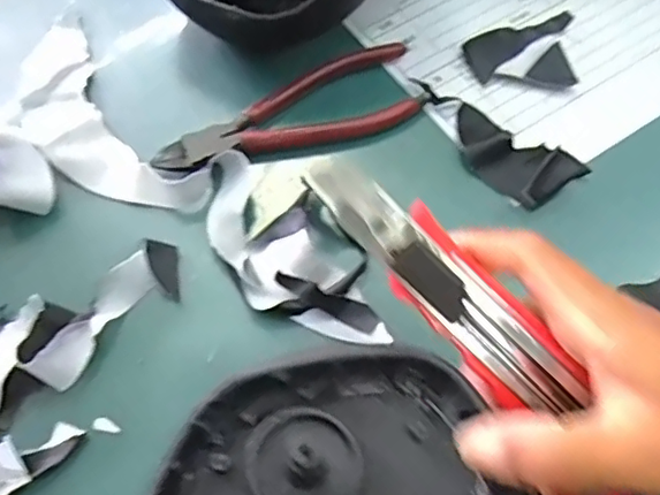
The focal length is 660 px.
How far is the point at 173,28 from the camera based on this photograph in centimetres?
40.9

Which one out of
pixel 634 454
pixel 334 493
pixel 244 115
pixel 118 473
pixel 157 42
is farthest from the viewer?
pixel 157 42

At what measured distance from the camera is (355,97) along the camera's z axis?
1.273 feet

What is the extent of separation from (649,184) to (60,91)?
1.123ft

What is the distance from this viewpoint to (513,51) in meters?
0.388

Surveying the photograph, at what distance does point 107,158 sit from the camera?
1.156ft

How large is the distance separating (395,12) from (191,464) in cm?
29.3

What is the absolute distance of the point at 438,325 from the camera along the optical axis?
0.245m

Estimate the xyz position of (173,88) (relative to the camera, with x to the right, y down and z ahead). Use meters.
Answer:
(-0.094, -0.095, 0.393)

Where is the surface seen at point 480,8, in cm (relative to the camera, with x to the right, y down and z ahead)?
(9.4, -14.9, 41.2)

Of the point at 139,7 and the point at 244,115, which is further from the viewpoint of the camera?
the point at 139,7

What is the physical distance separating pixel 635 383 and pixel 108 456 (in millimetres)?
213

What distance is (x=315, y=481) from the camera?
23.1 cm

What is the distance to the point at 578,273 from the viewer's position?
229mm

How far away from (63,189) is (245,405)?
0.567 feet

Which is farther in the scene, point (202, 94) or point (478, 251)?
point (202, 94)

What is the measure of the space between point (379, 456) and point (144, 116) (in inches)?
9.59

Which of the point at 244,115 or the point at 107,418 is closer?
the point at 107,418

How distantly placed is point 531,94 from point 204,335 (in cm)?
22.5

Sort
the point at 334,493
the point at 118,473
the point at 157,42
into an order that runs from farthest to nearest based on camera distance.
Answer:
the point at 157,42 > the point at 118,473 > the point at 334,493

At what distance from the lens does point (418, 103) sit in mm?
364

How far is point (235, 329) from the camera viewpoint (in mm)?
314

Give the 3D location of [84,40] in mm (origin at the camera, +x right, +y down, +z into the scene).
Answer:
(-148, -124, 396)
